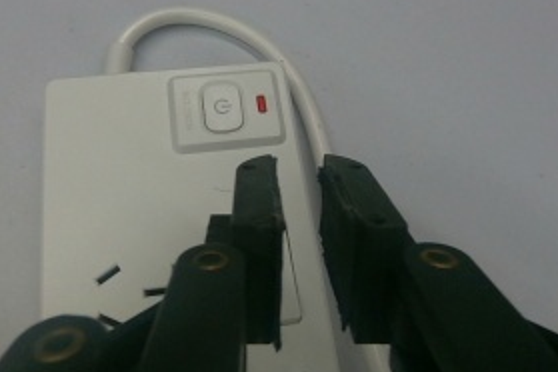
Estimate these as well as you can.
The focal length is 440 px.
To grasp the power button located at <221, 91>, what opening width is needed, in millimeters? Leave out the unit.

12

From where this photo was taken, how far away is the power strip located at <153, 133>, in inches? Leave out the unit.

5.8

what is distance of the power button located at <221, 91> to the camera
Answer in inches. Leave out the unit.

6.0

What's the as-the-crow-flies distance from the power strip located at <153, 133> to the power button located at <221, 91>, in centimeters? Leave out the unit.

2.8

